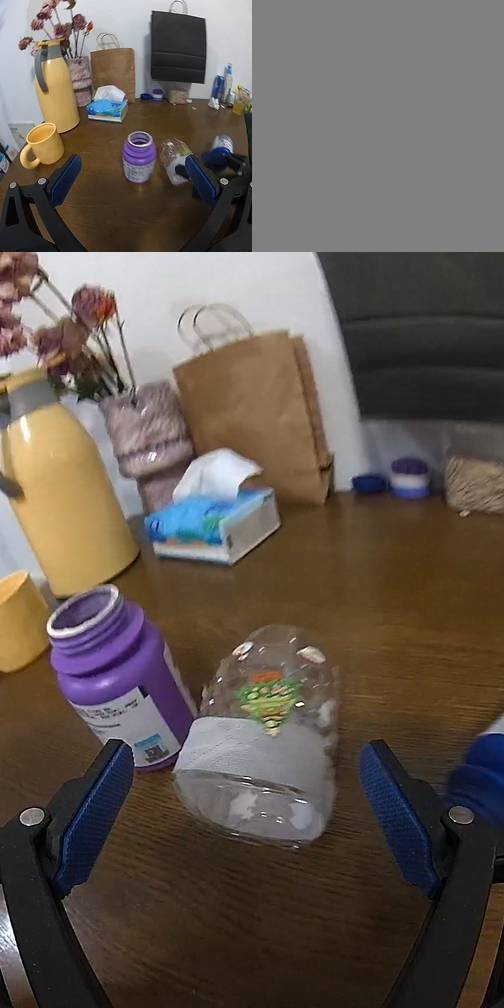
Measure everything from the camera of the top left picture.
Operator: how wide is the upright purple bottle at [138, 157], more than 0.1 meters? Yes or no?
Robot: no
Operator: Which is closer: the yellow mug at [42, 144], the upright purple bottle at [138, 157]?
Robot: the upright purple bottle
